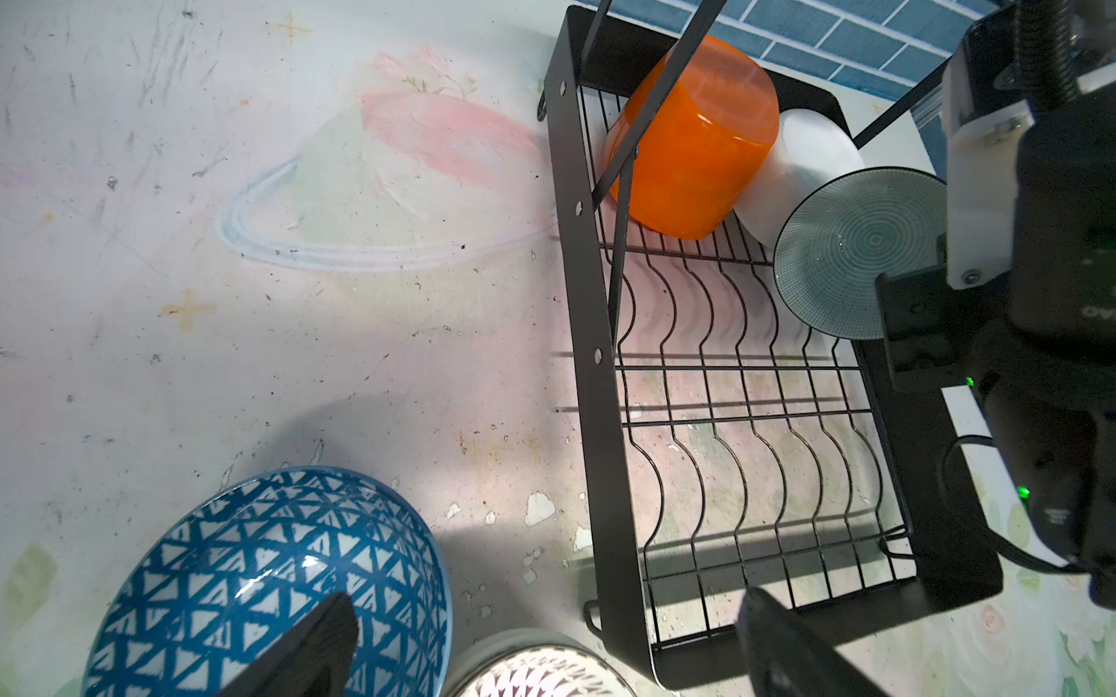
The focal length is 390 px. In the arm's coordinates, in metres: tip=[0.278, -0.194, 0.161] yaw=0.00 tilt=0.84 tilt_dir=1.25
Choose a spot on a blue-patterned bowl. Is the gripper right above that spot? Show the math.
Blue-patterned bowl: at (308, 533)
Where the gripper would land: (459, 545)
Error right in the picture ≈ -0.075 m
Error up in the picture ≈ 0.009 m
Picture right, in the arm's axes = (cos(yaw), sin(yaw)) = (cos(0.00), sin(0.00)) = (1.000, 0.000)
Picture up, in the arm's axes = (-sin(yaw), cos(yaw)) = (0.000, 1.000)
Move = error right · picture right + error up · picture up = -0.075 · (1.000, 0.000) + 0.009 · (0.000, 1.000) = (-0.075, 0.009) m
New position = tip + move = (0.278, -0.194) + (-0.075, 0.009) = (0.203, -0.185) m
Distance to move = √((-0.075)² + 0.009²) = 0.076 m
Lined up (within 0.02 m)? 0.076 ≥ 0.02, so no
